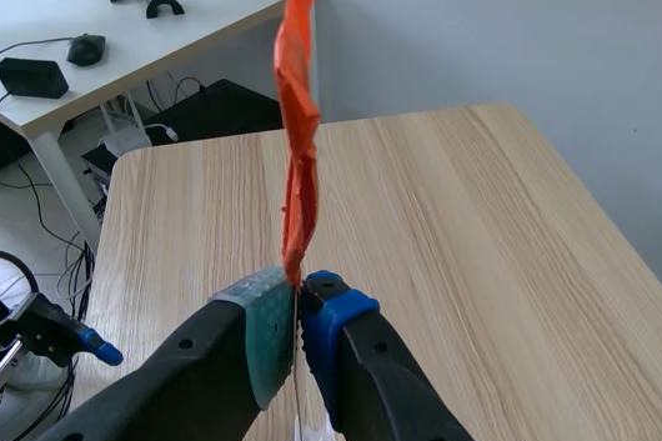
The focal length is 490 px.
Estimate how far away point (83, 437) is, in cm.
6.5
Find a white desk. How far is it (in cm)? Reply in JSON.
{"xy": [189, 31], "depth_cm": 99.3}
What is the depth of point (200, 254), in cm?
56.5
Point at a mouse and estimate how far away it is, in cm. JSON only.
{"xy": [85, 49], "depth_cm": 89.2}
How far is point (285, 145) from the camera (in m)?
0.699
